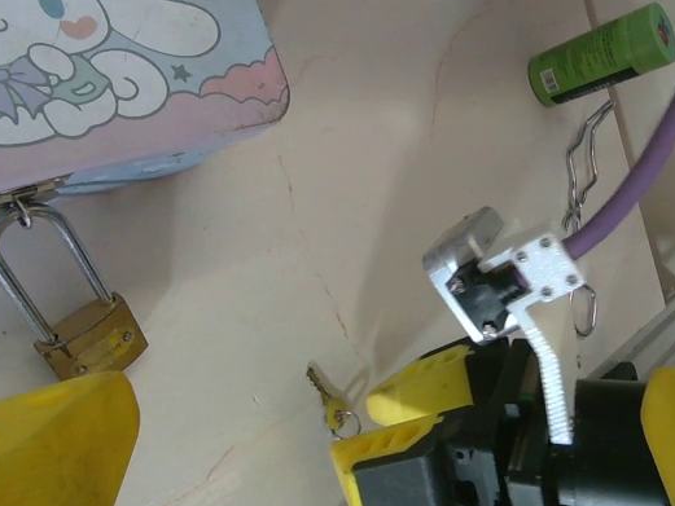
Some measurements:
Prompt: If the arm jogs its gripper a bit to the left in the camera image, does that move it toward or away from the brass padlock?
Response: Toward

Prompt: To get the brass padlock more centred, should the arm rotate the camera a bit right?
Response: No

